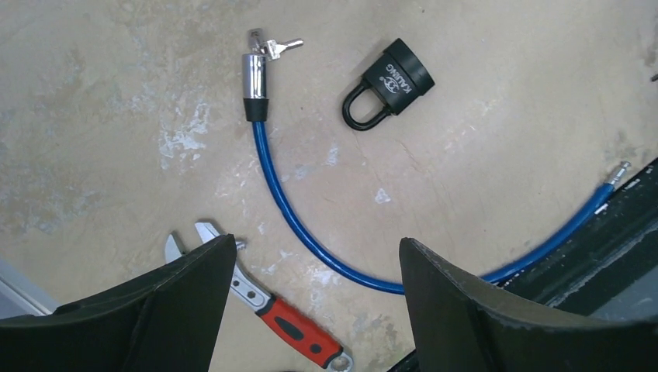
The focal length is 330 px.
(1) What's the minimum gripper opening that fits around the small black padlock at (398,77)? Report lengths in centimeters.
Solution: 5 centimeters
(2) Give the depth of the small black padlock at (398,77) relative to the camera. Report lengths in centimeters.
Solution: 31 centimeters
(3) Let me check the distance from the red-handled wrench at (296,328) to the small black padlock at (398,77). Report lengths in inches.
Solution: 11 inches
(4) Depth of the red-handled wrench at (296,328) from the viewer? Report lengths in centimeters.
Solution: 37 centimeters
